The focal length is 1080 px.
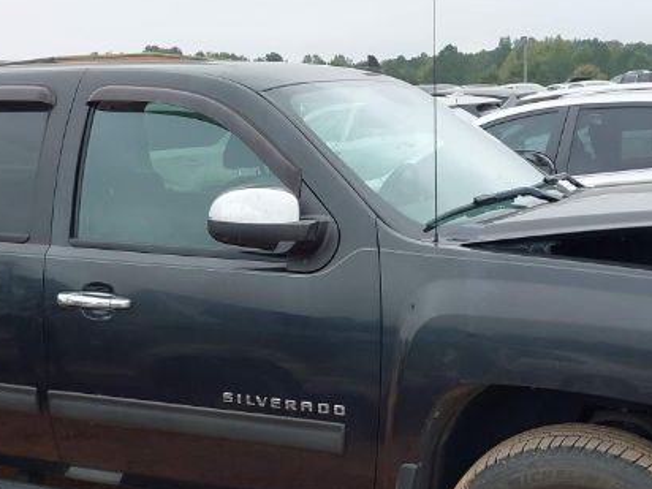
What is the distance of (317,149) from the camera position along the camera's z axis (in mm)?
3385

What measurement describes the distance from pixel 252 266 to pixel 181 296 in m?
0.25

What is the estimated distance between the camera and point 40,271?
3602 millimetres

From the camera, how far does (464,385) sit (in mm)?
3035

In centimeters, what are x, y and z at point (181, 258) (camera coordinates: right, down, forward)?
(-46, 5, 344)

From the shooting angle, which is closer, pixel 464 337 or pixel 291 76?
pixel 464 337

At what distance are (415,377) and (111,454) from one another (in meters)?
1.17

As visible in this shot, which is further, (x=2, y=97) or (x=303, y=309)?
(x=2, y=97)

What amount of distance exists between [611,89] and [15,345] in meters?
5.37

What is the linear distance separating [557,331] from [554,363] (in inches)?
3.4

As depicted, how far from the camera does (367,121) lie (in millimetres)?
3817

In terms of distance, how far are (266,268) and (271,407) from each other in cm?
43

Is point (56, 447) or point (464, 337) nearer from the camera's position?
point (464, 337)

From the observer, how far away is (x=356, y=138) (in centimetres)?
363

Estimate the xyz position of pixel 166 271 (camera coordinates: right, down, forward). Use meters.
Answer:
(-0.51, 0.09, 3.42)

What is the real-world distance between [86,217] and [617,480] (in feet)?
6.26

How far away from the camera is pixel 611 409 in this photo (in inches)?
126

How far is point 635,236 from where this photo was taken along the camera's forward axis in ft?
10.7

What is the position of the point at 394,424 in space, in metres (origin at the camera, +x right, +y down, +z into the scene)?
(0.20, 0.53, 3.13)

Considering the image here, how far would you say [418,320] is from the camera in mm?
3085

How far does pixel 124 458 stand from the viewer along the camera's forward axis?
360cm
